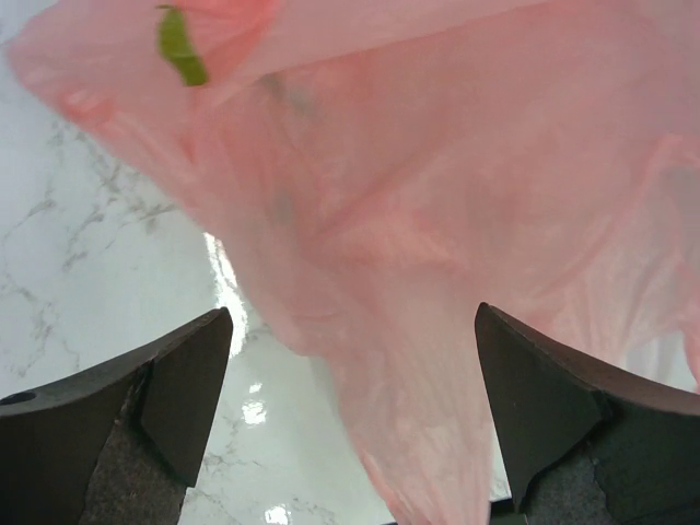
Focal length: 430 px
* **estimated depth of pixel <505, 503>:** 30 centimetres
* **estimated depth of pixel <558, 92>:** 25 centimetres
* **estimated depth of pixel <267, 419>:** 27 centimetres
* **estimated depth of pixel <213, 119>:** 23 centimetres
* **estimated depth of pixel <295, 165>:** 24 centimetres
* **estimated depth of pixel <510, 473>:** 12 centimetres
